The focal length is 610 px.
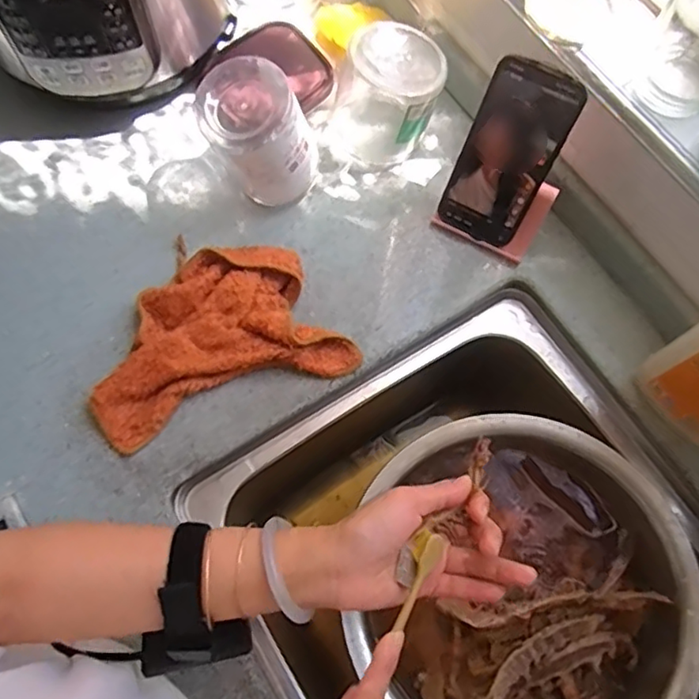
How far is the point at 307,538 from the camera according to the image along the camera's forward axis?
379 millimetres

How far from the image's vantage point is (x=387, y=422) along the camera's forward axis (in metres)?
0.72

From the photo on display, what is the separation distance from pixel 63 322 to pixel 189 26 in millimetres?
306

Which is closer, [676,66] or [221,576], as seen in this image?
[221,576]

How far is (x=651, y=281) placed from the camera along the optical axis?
0.56 m

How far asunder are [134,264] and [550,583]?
1.603 feet

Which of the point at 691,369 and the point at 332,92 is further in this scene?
the point at 332,92

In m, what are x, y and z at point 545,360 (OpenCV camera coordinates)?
(0.192, 0.010, 0.596)

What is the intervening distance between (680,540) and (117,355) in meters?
0.52

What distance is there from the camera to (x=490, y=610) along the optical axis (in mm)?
538

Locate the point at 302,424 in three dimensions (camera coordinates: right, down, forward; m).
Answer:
(-0.044, 0.069, 0.562)

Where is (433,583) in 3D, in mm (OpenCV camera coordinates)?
(56, 155, 404)

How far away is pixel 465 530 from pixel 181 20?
1.690 feet

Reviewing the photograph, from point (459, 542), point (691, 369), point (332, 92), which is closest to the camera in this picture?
point (459, 542)

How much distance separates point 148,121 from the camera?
642 mm

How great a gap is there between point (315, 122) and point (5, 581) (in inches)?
19.90

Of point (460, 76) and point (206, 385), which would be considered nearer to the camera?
point (206, 385)

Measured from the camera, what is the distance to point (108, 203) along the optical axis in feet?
2.00

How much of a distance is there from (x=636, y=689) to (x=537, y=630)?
0.09 meters

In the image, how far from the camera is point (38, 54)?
53.3 centimetres

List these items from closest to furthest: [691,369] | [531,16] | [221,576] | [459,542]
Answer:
[221,576], [459,542], [691,369], [531,16]

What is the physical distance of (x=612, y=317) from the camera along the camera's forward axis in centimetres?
58.5

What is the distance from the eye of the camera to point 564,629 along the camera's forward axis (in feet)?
1.71
